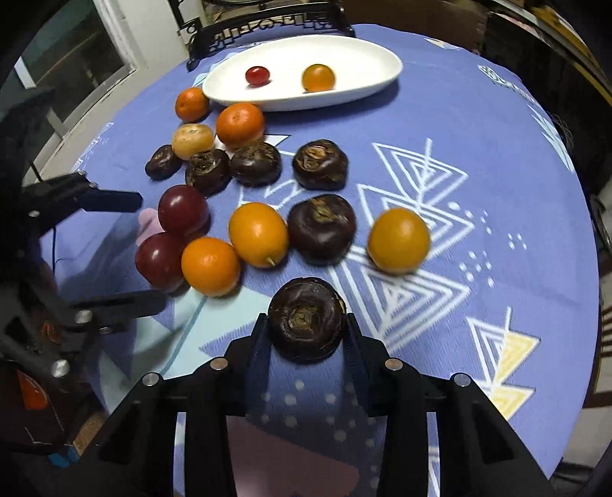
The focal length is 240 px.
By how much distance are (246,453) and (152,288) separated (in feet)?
0.429

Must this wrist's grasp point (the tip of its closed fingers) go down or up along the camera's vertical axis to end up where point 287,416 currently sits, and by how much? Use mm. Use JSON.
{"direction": "down", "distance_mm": 48}

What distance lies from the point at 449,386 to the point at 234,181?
0.641 feet

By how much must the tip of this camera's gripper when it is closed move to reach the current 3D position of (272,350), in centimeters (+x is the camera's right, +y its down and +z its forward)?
(-2.1, 1.4, -0.4)

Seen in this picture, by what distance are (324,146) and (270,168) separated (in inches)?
1.70

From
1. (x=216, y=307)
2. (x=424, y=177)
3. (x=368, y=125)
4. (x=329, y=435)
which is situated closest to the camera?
(x=329, y=435)

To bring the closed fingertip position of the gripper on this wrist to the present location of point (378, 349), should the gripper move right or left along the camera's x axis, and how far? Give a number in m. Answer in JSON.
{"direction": "right", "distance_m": 0.028}

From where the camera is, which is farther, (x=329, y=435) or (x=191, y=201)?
(x=191, y=201)

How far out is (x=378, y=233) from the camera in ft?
0.400

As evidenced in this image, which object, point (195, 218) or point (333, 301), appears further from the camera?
point (195, 218)

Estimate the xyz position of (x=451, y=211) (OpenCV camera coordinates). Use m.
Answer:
(0.106, -0.036, 0.147)

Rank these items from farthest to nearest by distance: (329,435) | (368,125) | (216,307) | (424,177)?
(368,125)
(424,177)
(216,307)
(329,435)

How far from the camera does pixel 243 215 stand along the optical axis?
12.7cm

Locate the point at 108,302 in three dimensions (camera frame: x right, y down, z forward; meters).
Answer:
(-0.091, 0.019, 0.078)

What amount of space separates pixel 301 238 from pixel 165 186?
0.161m

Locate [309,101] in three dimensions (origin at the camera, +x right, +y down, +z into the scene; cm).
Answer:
(0.2, -14.1, 17.5)

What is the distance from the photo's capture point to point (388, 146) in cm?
17.8

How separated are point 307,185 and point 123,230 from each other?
184 millimetres

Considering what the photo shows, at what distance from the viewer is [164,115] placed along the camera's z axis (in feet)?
0.883

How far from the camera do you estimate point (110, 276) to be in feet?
0.523

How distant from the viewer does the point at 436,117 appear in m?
0.190

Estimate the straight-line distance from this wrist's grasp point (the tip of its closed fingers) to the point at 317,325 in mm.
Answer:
25

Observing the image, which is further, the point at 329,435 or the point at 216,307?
the point at 216,307

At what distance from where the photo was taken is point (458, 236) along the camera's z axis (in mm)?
139

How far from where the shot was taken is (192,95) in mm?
205

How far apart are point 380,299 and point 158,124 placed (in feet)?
1.225

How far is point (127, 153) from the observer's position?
0.241 meters
